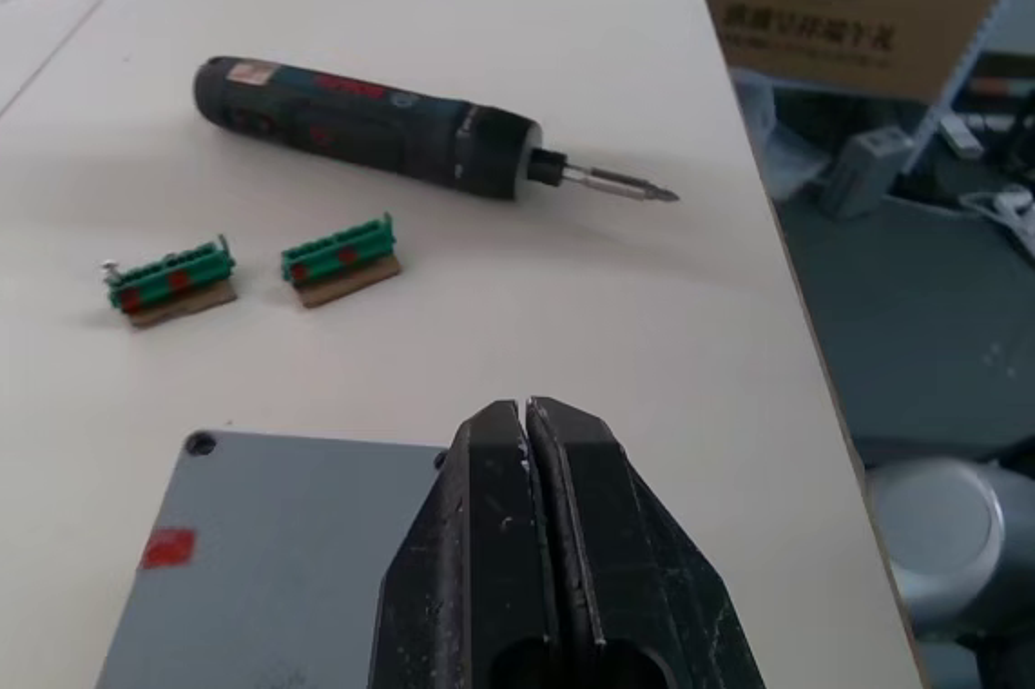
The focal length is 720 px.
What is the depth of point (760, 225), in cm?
31.6
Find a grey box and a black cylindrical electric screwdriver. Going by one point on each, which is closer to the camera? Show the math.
Grey box: pixel (231, 688), depth ≈ 13.9 cm
Black cylindrical electric screwdriver: pixel (457, 144), depth ≈ 30.4 cm
Comparison: 13.9 < 30.4
Closer to the camera: grey box
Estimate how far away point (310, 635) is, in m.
0.15
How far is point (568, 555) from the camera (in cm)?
6.5
